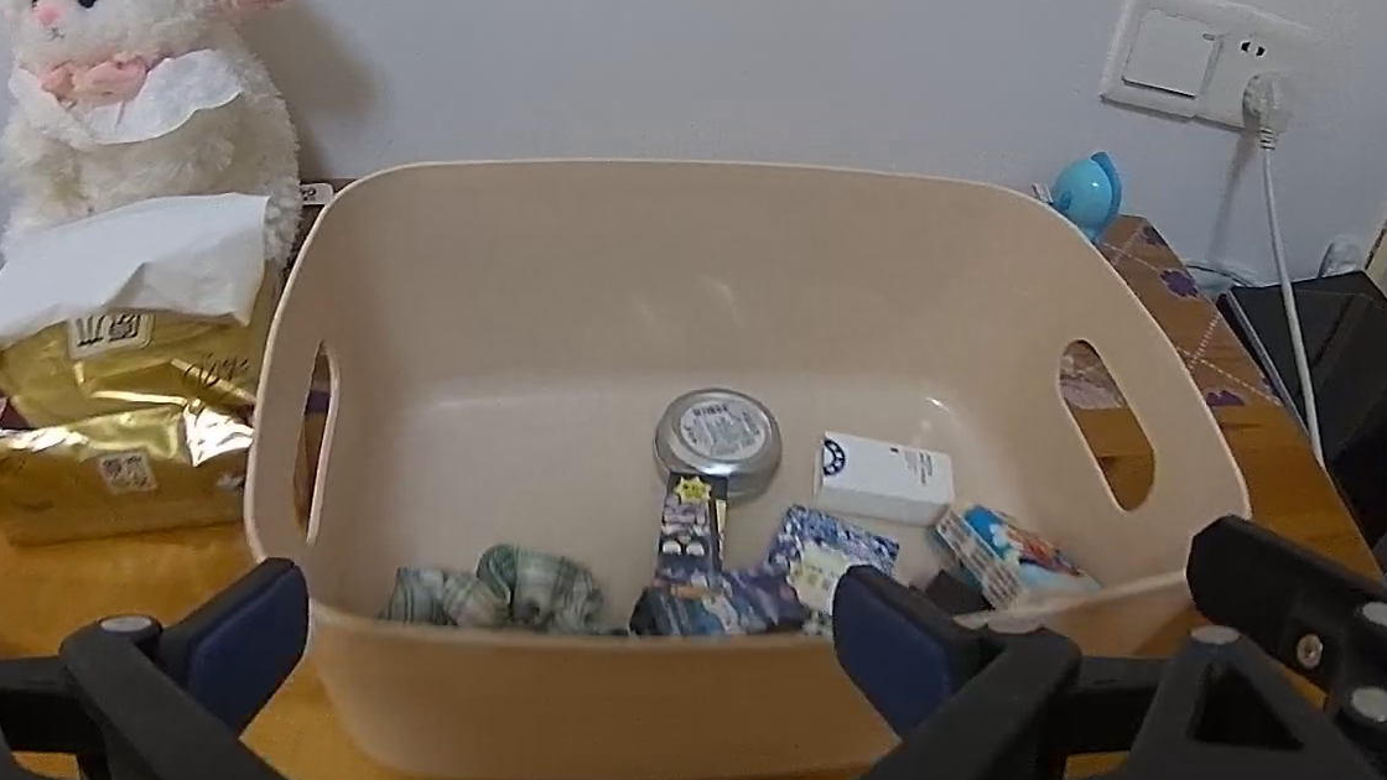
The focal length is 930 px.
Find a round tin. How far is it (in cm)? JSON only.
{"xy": [712, 431], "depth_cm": 37.8}
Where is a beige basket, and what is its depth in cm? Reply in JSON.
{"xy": [513, 320], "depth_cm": 38.8}
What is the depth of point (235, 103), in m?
0.392
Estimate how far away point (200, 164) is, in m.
0.397
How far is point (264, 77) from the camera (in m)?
0.447
